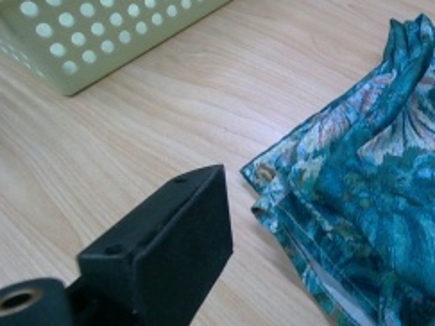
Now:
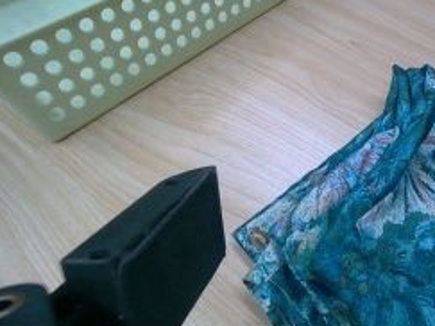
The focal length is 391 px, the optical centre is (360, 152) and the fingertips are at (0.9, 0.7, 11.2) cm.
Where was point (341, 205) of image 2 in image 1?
[342, 135]
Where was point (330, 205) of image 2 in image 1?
[332, 138]
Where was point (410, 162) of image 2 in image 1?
[408, 99]
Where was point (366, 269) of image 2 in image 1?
[367, 188]
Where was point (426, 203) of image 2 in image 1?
[424, 139]
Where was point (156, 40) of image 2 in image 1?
[162, 0]
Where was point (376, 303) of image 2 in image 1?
[377, 215]
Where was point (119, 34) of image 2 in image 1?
out of view
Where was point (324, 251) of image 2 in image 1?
[328, 172]
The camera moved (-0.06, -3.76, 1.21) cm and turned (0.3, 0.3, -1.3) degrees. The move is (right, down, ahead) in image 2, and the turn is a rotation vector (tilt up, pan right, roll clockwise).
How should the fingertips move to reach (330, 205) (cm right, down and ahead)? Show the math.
In image 1: (332, 138)
Lens distortion: small
Corrected for the turn = (332, 138) rotated by (-0.3, -0.3, 1.3) degrees = (330, 139)
Disparity in y = 139 − 205 = -66 px
Pixels from centre = 139 − 152 = -13 px
Depth = (focal length × move down − pixels from centre × move ahead) ÷ disparity = (391 × (-3.76) − (-13) × 1.21) ÷ (-66) = (-1470.16 − (-15.73)) ÷ (-66) = -1454.43 ÷ (-66) = 22.0 cm
Right of the camera = (x − centre x) × depth ÷ focal length = (330 − 360) × 22.0 ÷ 391 = -1.7 cm
Down from the camera = (y − centre y) × depth ÷ focal length = (205 − 152) × 22.0 ÷ 391 = 3.0 cm
Offset = (right, down, depth) − fingertips = (-1.7, 3.0, 22.0) − (0.9, 0.7, 11.2) = (-2.6, 2.3, 10.8) cm
Would closing now pinch that exact spot? no
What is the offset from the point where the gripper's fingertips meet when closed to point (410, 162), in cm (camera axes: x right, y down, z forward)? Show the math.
In image 1: (408, 99)
Lens distortion: small
Corrected for the turn = (408, 99) rotated by (-0.3, -0.3, 1.3) degrees = (407, 102)
Disparity in y = 102 − 162 = -60 px
Pixels from centre = 102 − 152 = -50 px
Depth = (focal length × move down − pixels from centre × move ahead) ÷ disparity = (391 × (-3.76) − (-50) × 1.21) ÷ (-60) = (-1470.16 − (-60.5)) ÷ (-60) = -1409.66 ÷ (-60) = 23.5 cm
Right of the camera = (x − centre x) × depth ÷ focal length = (410 − 360) × 23.5 ÷ 391 = 3.0 cm
Down from the camera = (y − centre y) × depth ÷ focal length = (162 − 152) × 23.5 ÷ 391 = 0.6 cm
Offset = (right, down, depth) − fingertips = (3.0, 0.6, 23.5) − (0.9, 0.7, 11.2) = (2.1, -0.1, 12.3) cm
Would closing now pinch that exact spot? no
